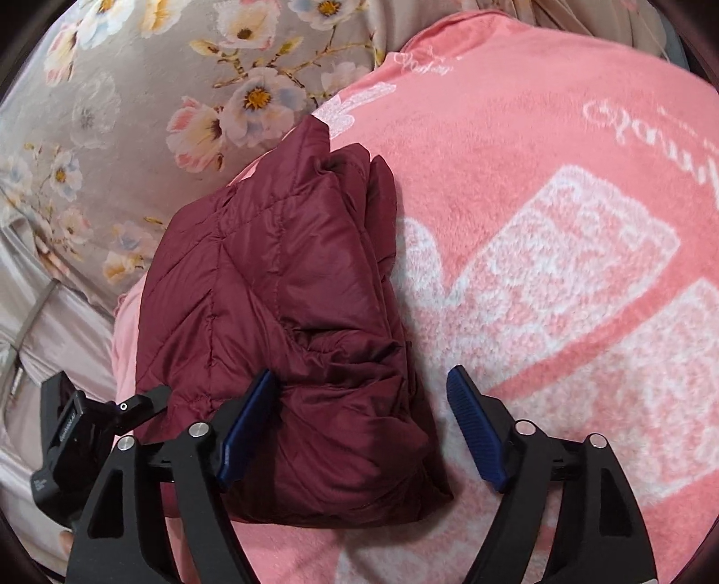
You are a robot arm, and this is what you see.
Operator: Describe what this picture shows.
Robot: A folded maroon quilted garment lies on a pink and white blanket between the two jaws of a black gripper, with floral fabric behind it.
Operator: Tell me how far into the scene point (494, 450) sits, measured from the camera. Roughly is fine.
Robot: 6 centimetres.
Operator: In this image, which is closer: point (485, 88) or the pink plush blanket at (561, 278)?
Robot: The pink plush blanket at (561, 278).
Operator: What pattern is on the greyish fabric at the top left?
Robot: Flowers on thin branches
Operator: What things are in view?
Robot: Folded puffy garment, blanket, flowered fabric, gripper
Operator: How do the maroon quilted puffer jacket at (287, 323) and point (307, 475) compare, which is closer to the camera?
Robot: Point (307, 475).
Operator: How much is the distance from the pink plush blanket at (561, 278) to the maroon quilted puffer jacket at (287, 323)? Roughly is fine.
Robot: 13 centimetres.
